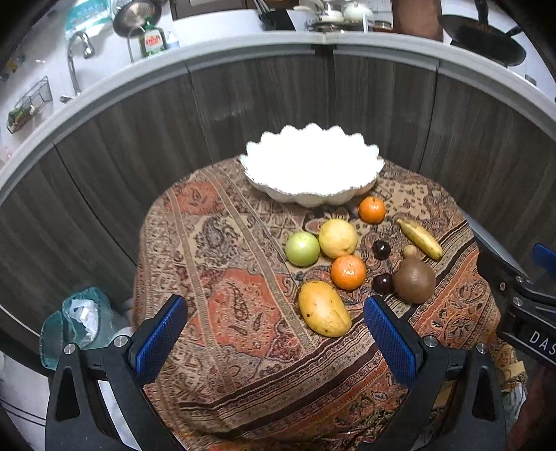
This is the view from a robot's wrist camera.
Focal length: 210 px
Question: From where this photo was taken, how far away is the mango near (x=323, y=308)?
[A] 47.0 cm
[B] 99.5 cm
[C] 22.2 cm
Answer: C

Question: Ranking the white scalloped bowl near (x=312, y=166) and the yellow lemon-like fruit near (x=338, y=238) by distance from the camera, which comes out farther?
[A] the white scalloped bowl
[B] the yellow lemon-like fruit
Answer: A

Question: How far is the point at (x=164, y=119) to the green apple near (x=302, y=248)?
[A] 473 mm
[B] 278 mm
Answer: A

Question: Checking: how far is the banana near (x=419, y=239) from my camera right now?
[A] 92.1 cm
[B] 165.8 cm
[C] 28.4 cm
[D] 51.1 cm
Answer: C

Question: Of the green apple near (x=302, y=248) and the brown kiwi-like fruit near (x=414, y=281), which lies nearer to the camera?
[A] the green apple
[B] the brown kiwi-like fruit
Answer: B

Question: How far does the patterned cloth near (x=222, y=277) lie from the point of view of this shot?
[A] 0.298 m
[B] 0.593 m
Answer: A

